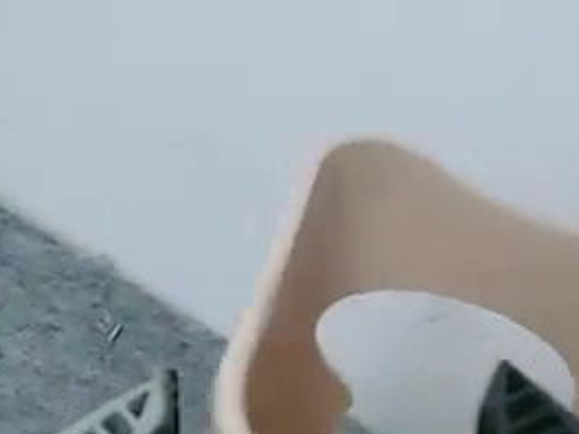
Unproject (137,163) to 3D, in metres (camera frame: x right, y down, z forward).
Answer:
(-0.053, -0.019, 0.344)

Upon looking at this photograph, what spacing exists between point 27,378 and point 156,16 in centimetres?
12.4

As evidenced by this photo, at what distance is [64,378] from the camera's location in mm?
292

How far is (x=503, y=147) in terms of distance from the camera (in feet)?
1.013

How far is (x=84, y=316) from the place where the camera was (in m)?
0.309

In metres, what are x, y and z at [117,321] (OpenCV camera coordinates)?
(-0.055, 0.033, 0.313)

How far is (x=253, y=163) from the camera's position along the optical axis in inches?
13.09

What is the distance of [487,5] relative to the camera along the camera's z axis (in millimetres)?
298

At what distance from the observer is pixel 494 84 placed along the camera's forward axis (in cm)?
30.4

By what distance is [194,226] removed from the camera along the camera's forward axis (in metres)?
0.346

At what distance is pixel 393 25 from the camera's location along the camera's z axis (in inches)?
12.13

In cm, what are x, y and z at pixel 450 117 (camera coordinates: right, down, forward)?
(5.1, -3.1, 31.1)

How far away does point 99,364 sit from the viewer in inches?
11.78
